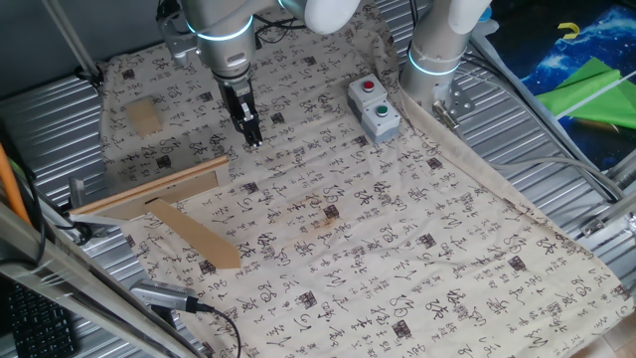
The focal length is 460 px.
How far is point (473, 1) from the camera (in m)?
0.887
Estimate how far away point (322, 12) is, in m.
0.618
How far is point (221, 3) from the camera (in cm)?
62.7
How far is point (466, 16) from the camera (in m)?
0.922
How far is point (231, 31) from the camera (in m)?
0.675
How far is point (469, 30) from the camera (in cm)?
98.3
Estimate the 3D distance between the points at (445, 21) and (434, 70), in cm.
14.3
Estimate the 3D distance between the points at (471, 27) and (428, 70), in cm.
13.6
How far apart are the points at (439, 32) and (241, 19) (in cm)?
48.6
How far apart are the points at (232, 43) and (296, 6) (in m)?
0.126
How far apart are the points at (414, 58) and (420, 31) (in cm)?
7.5
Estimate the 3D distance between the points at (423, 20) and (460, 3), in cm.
12.9
